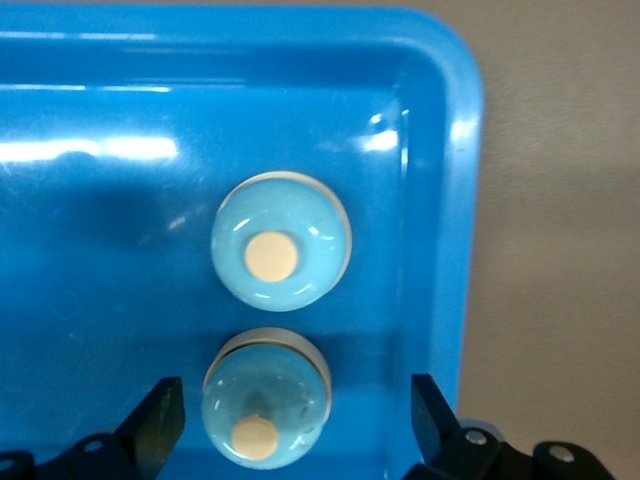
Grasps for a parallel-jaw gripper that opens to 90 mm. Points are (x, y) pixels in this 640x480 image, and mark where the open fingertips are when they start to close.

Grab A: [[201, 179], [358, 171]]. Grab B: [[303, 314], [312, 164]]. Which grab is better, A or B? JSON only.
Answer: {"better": "B", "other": "slips"}

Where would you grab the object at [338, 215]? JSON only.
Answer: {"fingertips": [[206, 188], [357, 286]]}

